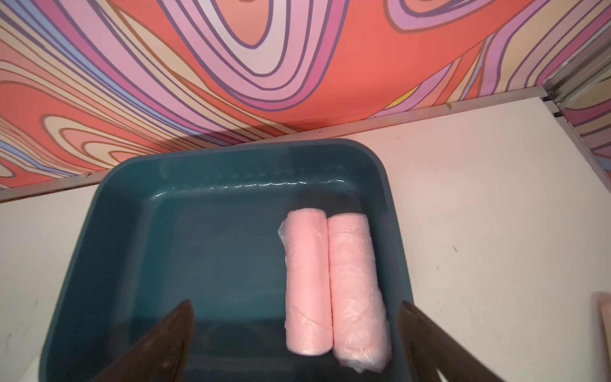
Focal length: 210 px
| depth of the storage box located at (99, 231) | 27.1 centimeters |
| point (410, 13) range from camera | 23.9 centimeters |
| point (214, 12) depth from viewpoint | 22.1 centimeters |
